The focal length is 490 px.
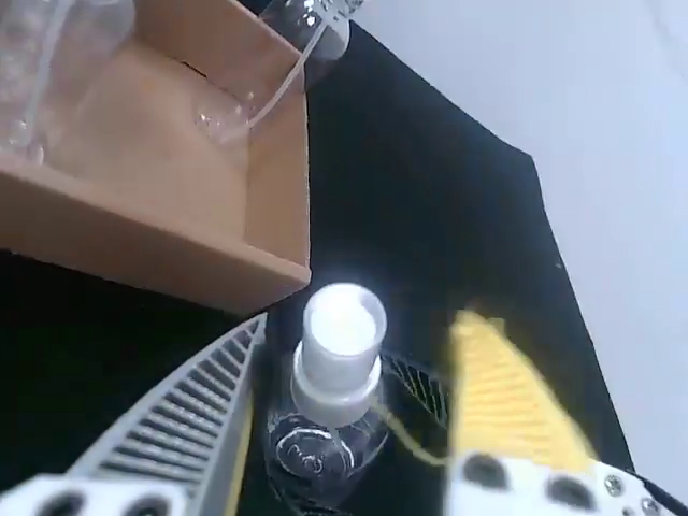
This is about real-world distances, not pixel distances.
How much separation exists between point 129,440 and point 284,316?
0.585 feet

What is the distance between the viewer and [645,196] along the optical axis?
68.3 cm

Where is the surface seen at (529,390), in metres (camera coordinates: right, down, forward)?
(0.039, 0.028, 0.098)

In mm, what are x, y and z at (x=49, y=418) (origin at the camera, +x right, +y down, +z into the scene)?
(-99, 58, 171)

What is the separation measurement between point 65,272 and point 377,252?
20.7 cm

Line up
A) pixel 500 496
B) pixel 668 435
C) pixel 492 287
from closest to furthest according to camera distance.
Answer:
pixel 500 496
pixel 492 287
pixel 668 435

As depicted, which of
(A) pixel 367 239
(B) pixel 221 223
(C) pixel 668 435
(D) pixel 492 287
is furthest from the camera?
(C) pixel 668 435

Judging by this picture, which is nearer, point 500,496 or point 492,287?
point 500,496

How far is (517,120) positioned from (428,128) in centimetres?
43.2

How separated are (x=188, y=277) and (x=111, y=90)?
0.113 meters

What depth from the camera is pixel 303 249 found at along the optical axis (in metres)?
0.227

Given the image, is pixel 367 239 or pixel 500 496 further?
pixel 367 239

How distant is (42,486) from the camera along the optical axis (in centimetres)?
7.0

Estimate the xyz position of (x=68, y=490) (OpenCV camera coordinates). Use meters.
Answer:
(-0.038, 0.034, 0.070)

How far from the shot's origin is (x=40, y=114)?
0.212m

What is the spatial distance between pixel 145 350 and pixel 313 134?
0.668 feet

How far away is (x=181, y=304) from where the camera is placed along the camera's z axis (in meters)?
0.224

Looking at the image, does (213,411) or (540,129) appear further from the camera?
(540,129)

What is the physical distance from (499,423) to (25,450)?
15.5 cm

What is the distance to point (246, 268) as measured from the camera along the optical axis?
0.201 metres

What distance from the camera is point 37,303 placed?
0.183 m

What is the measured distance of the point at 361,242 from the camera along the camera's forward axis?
339 mm

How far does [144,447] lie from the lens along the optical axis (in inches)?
3.28
